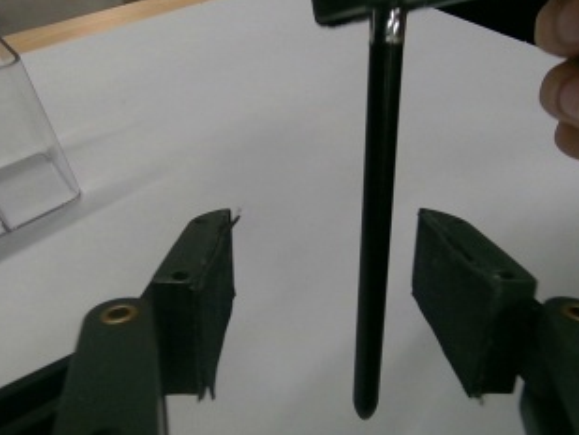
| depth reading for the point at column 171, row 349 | 75 mm |
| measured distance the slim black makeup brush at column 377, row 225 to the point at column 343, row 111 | 250 mm |
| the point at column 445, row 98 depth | 330 mm |
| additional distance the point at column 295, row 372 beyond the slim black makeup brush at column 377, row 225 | 99 mm |
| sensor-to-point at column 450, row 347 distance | 87 mm |
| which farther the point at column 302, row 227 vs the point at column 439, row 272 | the point at column 302, row 227 |
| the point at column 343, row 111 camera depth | 312 mm |
